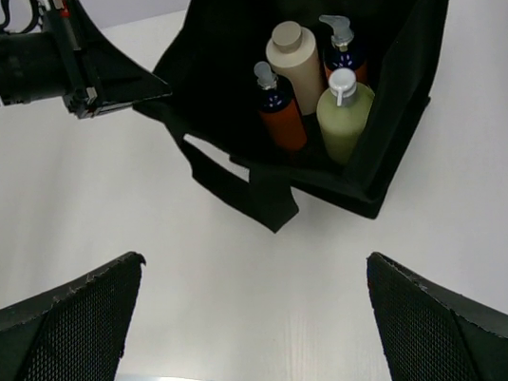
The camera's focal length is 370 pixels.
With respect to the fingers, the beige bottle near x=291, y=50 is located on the right.
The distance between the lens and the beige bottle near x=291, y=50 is 19.3 inches.
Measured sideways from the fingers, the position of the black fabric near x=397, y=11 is 5.9 inches to the right.
